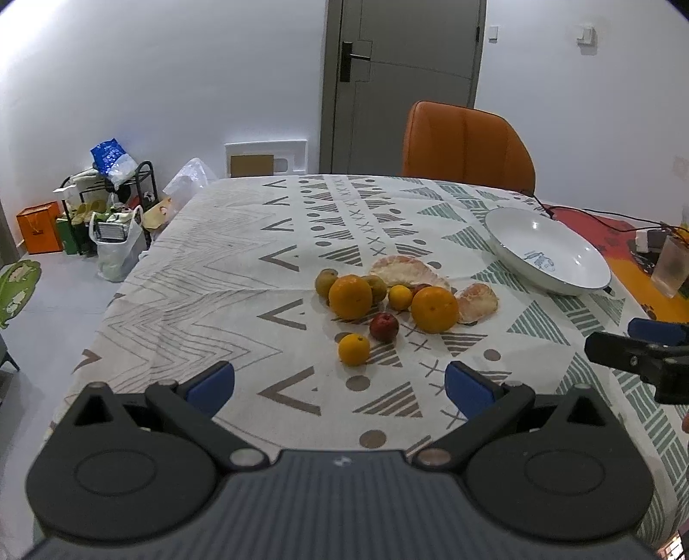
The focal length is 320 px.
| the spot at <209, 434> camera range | 6.5 centimeters |
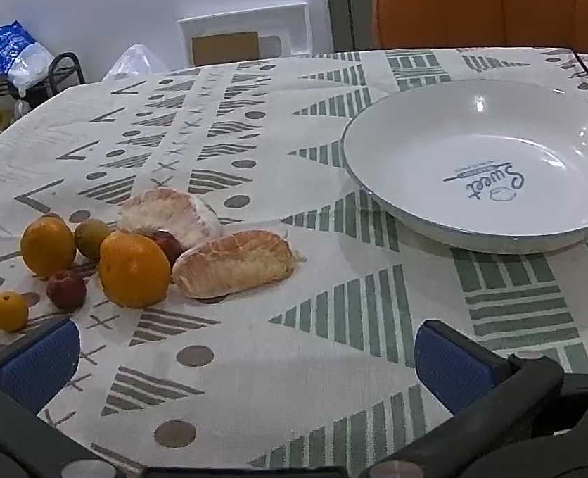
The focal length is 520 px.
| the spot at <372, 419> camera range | 21.6 centimeters |
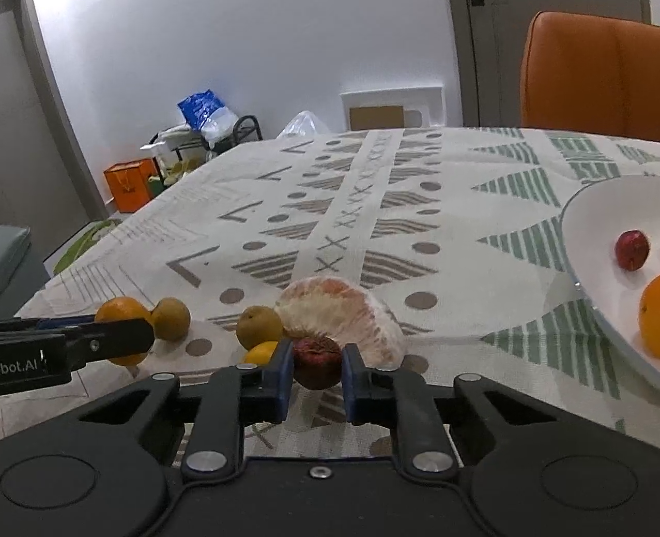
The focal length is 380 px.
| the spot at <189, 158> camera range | 192.8 centimeters |
